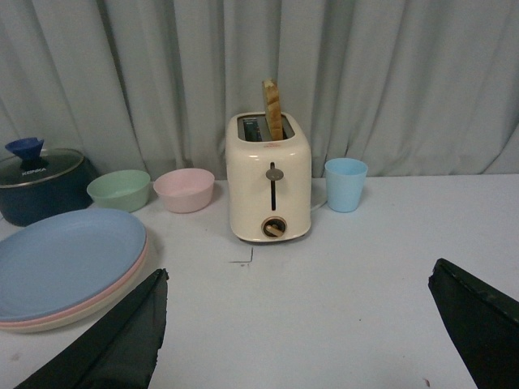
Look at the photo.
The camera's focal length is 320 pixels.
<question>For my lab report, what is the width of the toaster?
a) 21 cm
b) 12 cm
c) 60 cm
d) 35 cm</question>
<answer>b)</answer>
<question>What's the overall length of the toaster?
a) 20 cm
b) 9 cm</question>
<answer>a)</answer>
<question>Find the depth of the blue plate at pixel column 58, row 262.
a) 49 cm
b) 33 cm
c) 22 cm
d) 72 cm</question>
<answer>a)</answer>
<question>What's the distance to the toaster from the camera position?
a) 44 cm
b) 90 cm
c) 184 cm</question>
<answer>a)</answer>
